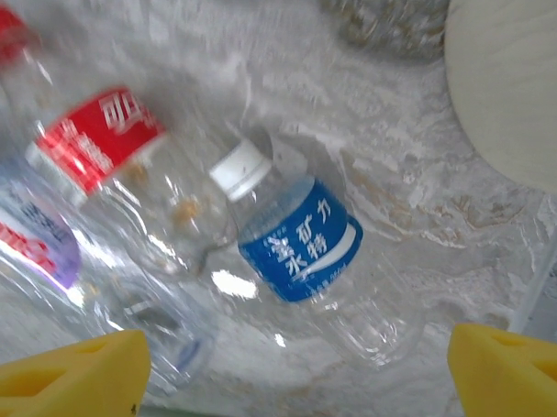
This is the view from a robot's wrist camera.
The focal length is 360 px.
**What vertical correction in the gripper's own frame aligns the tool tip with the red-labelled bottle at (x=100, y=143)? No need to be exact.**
0.03 m up.

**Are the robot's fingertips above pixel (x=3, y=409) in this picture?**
Yes.

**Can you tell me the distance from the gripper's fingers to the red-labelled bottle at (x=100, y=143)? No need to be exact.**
0.13 m.

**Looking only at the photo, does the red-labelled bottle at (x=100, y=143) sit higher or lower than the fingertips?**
Higher.

